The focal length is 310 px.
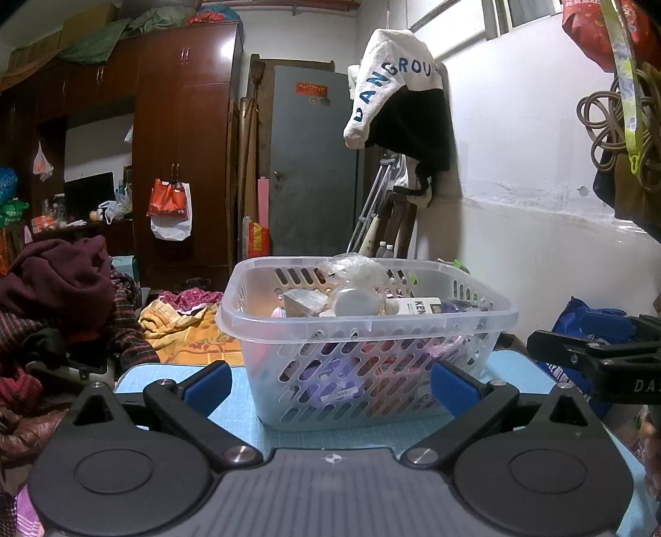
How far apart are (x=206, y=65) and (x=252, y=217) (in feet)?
4.479

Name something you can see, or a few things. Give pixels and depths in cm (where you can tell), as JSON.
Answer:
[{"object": "clear plastic basket", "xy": [488, 318]}, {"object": "light blue mat", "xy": [231, 417], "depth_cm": 28.5}, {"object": "hanging jacket", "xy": [401, 108], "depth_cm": 106.6}]

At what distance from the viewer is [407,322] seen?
0.751ft

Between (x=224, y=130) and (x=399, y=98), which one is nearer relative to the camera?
(x=399, y=98)

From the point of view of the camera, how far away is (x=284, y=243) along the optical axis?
265.1 cm

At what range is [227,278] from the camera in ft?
7.618

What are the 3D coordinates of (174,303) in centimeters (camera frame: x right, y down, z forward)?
(-62.2, 3.7, 111.7)

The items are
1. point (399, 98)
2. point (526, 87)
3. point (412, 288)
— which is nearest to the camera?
point (412, 288)

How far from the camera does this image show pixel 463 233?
1180 millimetres

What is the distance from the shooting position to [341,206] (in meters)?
2.667

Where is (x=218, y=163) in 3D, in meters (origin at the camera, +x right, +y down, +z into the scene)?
(-0.824, -0.961, 2.025)

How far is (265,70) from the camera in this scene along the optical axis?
2.230 meters

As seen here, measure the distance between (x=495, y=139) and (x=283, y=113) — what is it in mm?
1944

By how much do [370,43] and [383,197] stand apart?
3.123 feet

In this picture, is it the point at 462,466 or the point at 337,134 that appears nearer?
the point at 462,466

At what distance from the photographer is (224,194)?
2113 mm

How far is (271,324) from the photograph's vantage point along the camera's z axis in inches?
8.49

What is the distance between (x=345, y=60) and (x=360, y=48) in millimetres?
204
